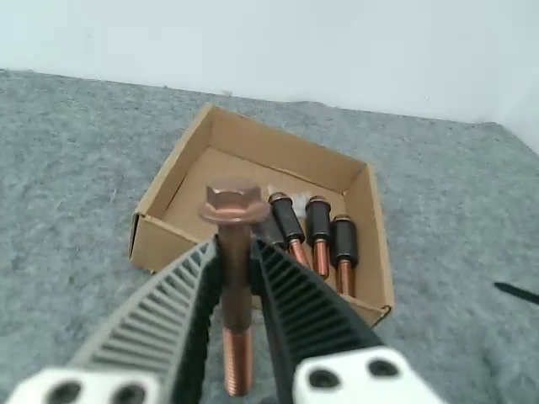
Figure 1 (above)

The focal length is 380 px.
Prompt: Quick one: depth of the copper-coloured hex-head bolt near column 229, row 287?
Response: Approx. 5.0 inches

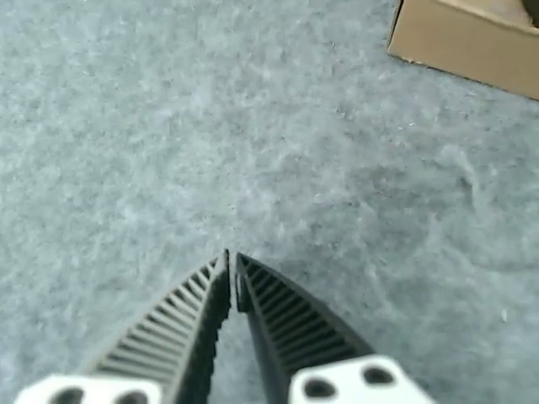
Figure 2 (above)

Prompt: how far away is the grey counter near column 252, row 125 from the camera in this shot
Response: Approx. 7.2 inches

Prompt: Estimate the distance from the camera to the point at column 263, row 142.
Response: Approx. 7.1 inches

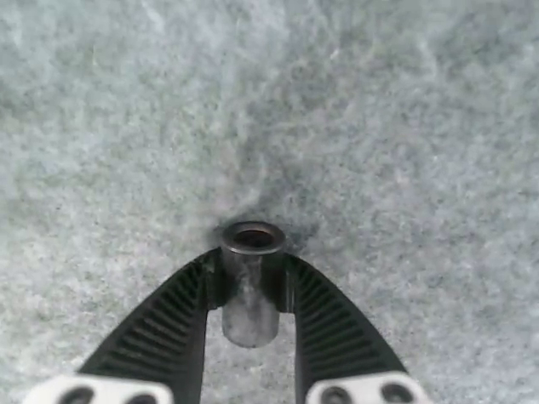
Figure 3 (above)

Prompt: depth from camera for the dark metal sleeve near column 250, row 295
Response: Approx. 4.4 inches

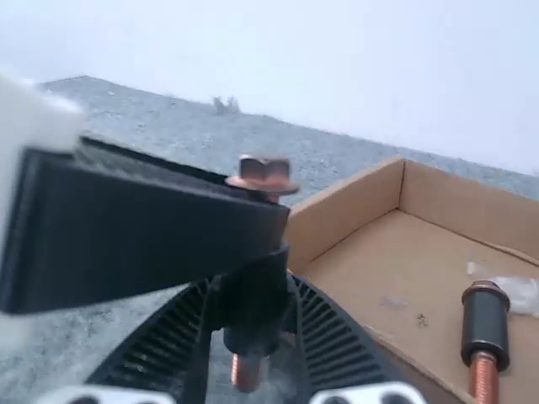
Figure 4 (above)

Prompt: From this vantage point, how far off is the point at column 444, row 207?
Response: Approx. 10.1 inches

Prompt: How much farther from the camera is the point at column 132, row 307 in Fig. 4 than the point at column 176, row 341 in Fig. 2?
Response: 4.1 inches

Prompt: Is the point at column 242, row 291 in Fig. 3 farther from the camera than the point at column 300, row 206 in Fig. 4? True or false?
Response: False

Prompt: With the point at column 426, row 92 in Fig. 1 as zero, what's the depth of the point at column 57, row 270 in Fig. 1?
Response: Approx. -12.3 inches

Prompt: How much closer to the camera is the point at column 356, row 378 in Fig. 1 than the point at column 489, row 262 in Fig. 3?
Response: 2.2 inches

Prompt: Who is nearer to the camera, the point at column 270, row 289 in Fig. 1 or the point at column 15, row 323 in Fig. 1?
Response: The point at column 270, row 289 in Fig. 1

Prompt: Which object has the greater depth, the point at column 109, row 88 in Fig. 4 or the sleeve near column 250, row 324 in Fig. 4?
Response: The point at column 109, row 88 in Fig. 4

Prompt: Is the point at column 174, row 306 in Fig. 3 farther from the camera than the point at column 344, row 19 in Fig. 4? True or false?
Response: False

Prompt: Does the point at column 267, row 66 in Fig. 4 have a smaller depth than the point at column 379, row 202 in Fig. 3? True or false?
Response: False

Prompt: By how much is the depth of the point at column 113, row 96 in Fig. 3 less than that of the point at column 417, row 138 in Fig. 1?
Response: 12.4 inches

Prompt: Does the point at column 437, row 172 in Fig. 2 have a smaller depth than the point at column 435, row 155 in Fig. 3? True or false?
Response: False

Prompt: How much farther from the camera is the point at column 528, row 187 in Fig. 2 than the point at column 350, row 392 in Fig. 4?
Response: 3.4 inches

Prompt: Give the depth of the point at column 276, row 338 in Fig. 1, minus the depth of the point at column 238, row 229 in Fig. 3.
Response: -1.1 inches

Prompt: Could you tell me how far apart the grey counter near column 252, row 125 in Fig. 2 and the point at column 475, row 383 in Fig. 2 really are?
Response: Approx. 5.5 inches

